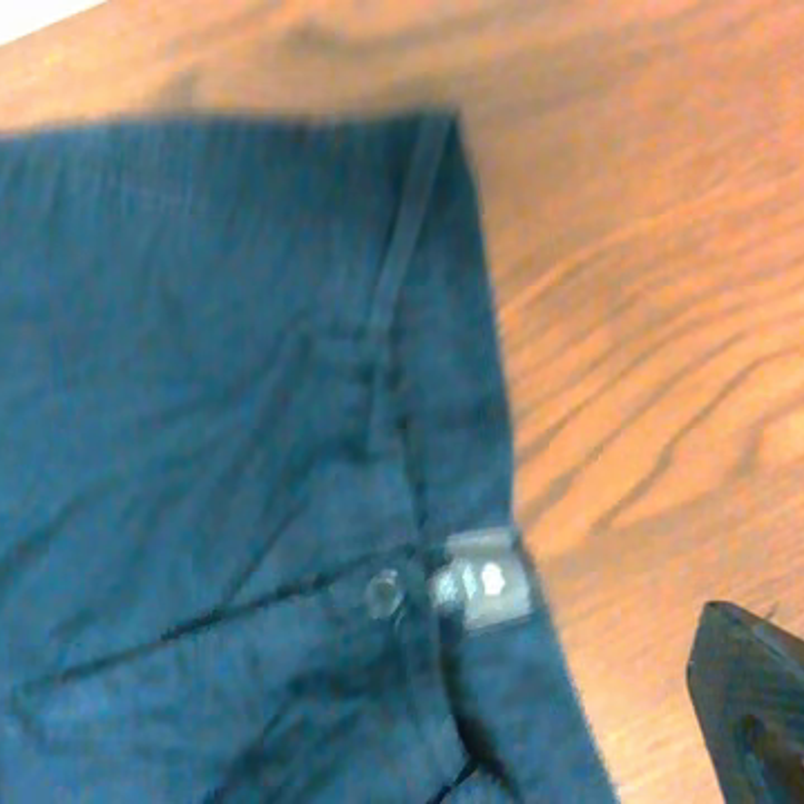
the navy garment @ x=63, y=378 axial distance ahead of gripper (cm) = 24.9
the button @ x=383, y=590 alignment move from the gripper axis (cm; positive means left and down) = -2.3, 13.8
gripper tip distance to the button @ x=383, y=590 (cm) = 23.2
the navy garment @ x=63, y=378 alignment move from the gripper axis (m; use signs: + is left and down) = 0.129, 0.065
